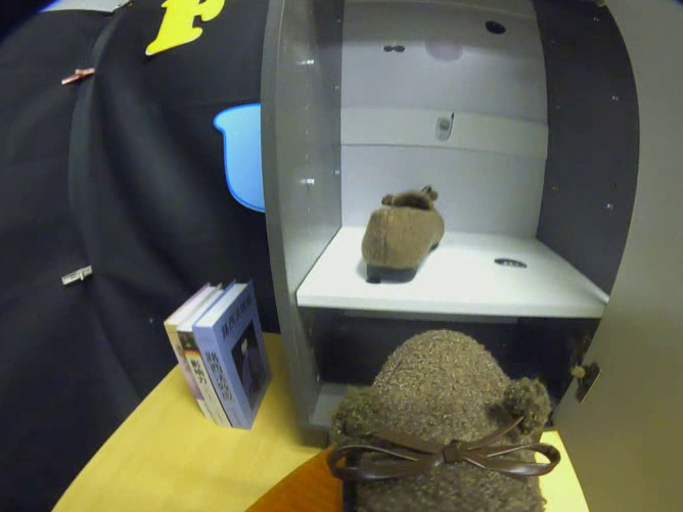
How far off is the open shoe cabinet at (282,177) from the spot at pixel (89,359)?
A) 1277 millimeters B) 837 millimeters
B) 837 millimeters
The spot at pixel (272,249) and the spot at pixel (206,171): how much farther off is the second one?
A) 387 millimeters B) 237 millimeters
A) 387 millimeters
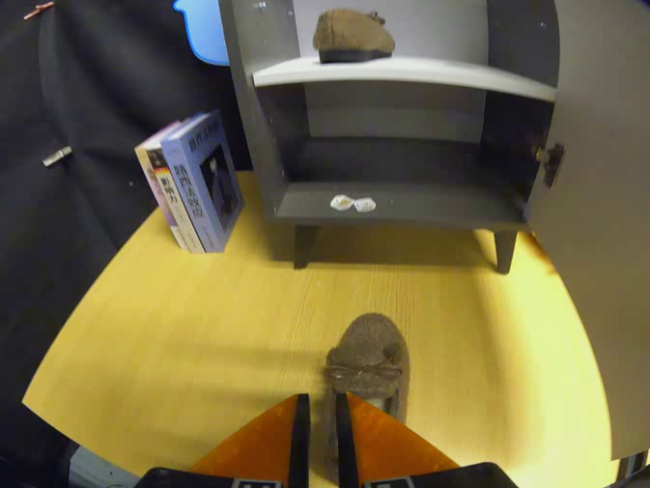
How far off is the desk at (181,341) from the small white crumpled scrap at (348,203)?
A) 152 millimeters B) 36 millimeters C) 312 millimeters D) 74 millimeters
C) 312 millimeters
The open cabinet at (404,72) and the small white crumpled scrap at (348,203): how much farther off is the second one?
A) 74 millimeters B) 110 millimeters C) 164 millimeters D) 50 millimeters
C) 164 millimeters
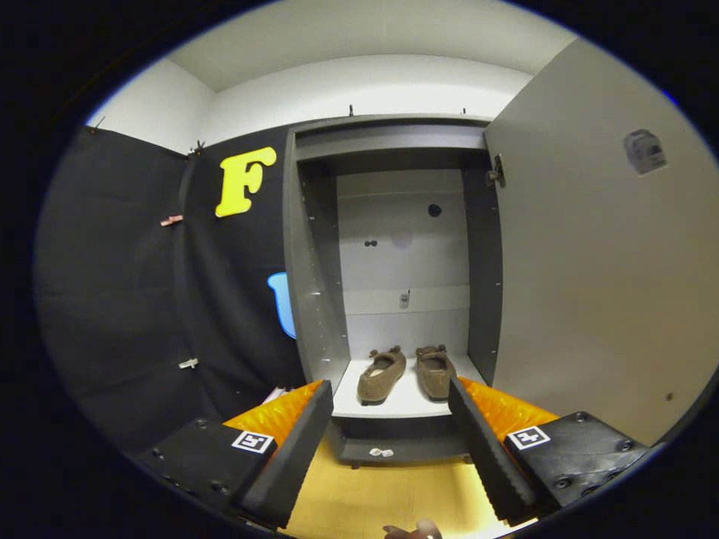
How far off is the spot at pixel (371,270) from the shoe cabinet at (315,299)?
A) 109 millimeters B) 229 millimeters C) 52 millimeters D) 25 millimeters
B) 229 millimeters
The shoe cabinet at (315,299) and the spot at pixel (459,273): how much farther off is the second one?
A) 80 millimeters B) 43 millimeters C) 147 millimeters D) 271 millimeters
C) 147 millimeters
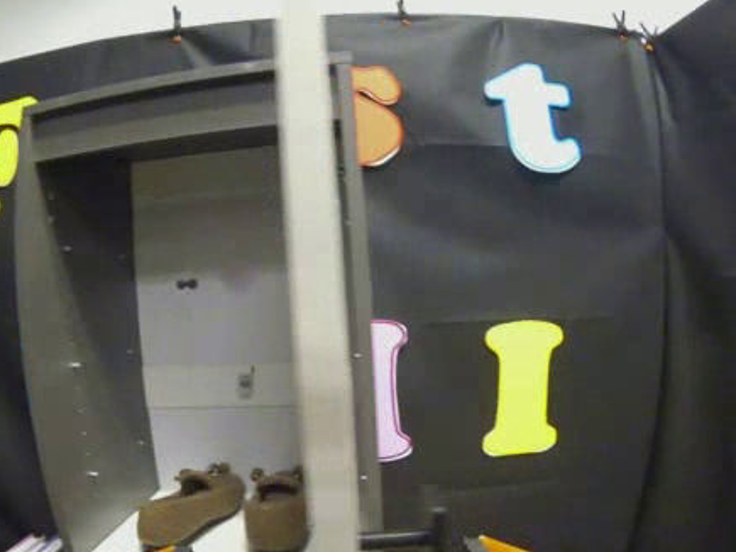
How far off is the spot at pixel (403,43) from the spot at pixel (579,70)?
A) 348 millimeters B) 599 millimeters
A) 348 millimeters
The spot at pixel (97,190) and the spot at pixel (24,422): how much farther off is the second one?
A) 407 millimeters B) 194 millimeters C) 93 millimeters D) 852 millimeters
B) 194 millimeters
